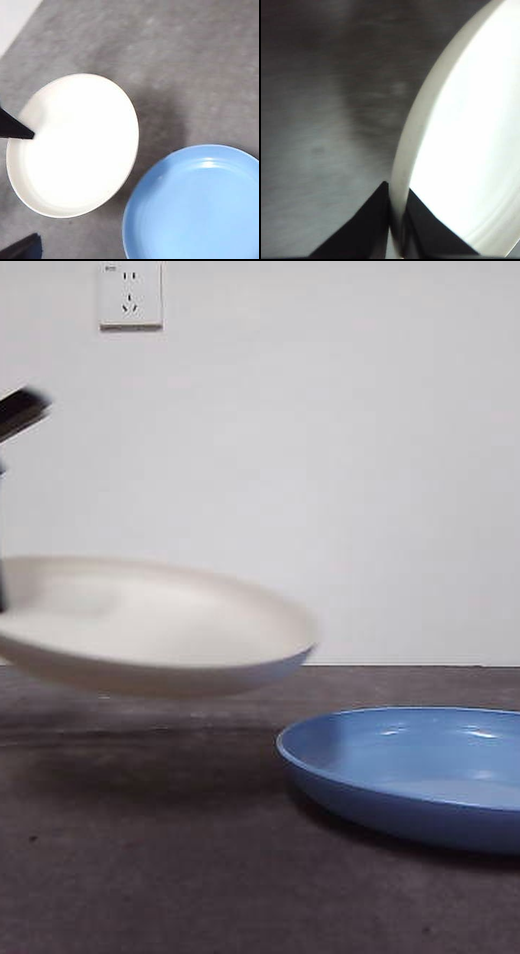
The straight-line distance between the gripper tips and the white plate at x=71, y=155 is 35.4 cm.
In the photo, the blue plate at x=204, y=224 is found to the right of the gripper.
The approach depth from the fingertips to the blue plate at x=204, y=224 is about 23.6 cm.
